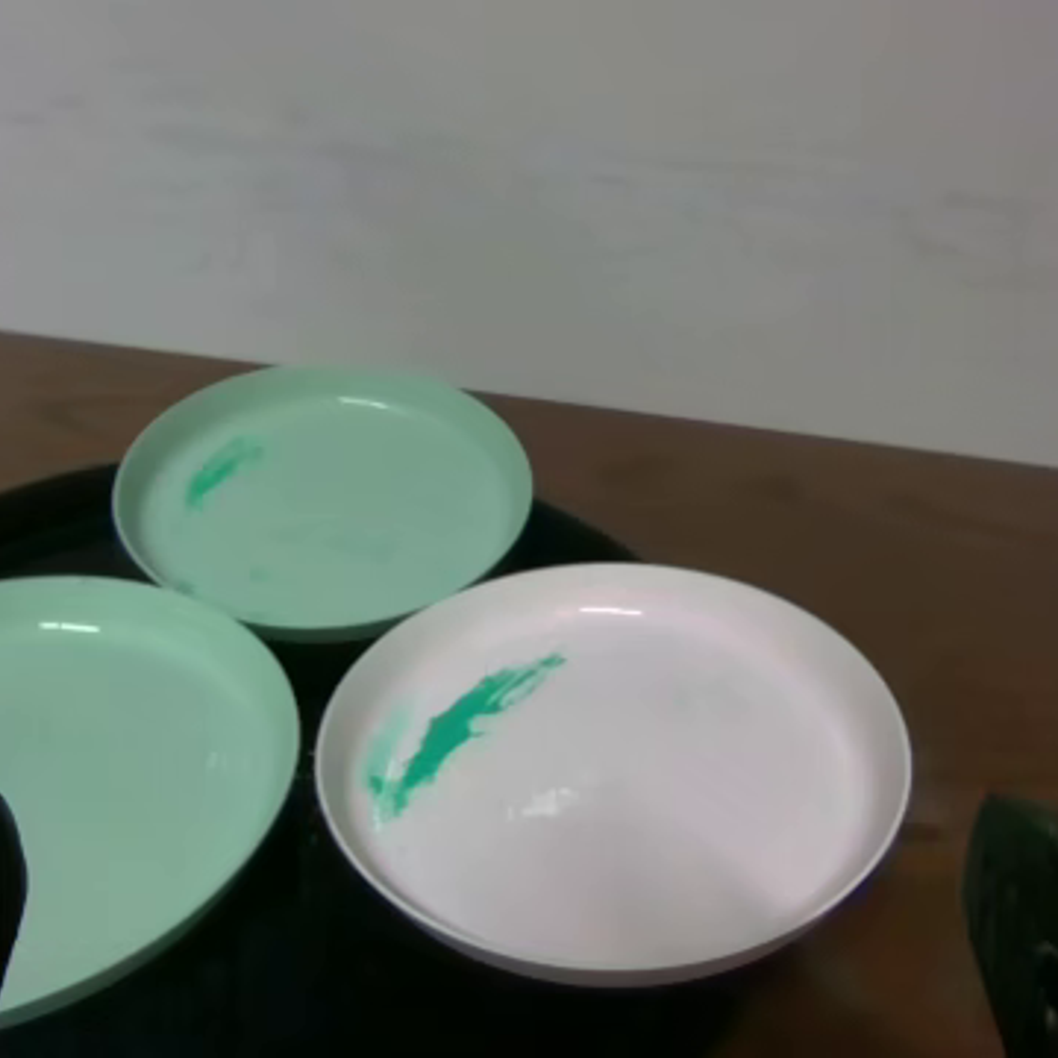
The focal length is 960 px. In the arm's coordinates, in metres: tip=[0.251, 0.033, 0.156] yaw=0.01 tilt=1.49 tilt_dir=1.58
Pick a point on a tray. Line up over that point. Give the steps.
Tray: at (304, 974)
Going straight down, the gripper lands: below the picture
Gap right in the picture ≈ -0.042 m
Gap up in the picture ≈ 0.105 m
Picture right, in the arm's axes = (cos(yaw), sin(yaw)) = (cos(0.01), sin(0.01)) = (1.000, 0.010)
Picture up, in the arm's axes = (-sin(yaw), cos(yaw)) = (-0.010, 1.000)
Move = gap right × picture right + gap up × picture up = -0.042 × (1.000, 0.010) + 0.105 × (-0.010, 1.000) = (-0.043, 0.105) m
Target = tip + move = (0.251, 0.033) + (-0.043, 0.105) = (0.208, 0.138) m
Length of the move = √((-0.043)² + 0.105²) = 0.113 m
Already lined up (within 0.02 m)? 0.113 ≥ 0.02, so no
